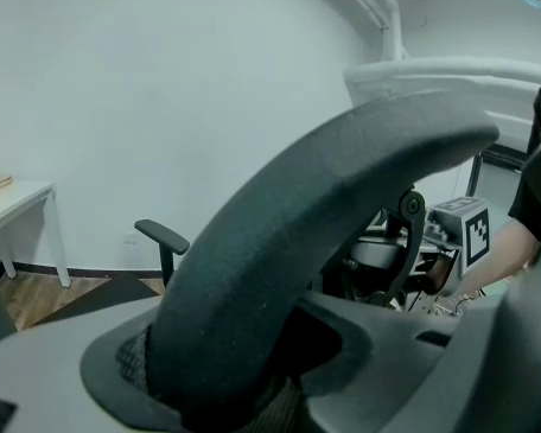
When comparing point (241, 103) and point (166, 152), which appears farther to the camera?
point (241, 103)

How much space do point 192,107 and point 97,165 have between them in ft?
2.191

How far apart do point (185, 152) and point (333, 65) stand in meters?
1.531

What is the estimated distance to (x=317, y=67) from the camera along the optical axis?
1.241 m

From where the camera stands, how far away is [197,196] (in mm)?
1108

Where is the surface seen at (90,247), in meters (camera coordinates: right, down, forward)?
(-1.157, 0.238, 0.803)

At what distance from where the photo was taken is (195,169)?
1.030 metres

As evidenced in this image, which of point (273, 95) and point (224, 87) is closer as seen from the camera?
point (224, 87)

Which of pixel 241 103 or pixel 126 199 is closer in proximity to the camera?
pixel 126 199

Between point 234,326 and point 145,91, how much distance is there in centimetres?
116.3

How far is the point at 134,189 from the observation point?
86.1 centimetres

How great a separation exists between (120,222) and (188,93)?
0.921 metres

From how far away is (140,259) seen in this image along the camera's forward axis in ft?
3.428

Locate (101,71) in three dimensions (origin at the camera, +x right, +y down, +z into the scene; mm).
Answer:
(-852, -782, 494)

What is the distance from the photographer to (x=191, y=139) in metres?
0.947

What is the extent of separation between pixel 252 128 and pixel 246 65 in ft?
1.416

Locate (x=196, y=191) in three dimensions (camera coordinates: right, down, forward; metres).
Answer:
(-0.481, -0.162, 1.091)

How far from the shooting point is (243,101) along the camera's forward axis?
103.3cm

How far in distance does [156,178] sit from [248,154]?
0.645 metres

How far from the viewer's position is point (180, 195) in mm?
1042

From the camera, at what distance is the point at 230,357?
6.1 centimetres
